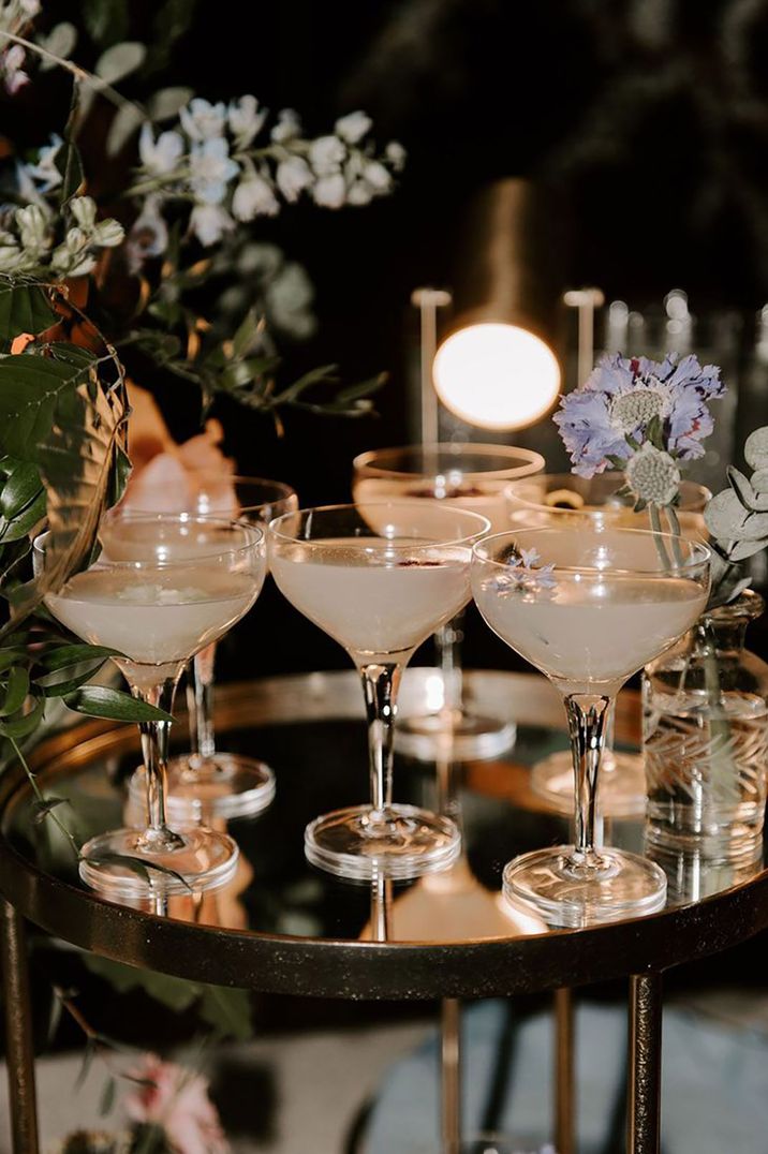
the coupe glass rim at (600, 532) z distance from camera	90.9 centimeters
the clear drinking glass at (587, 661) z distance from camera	86.4 centimeters
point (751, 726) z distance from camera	92.3 centimeters
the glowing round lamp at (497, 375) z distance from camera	118.6 centimeters
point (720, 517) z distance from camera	87.9 centimeters
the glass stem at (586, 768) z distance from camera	89.8 centimeters
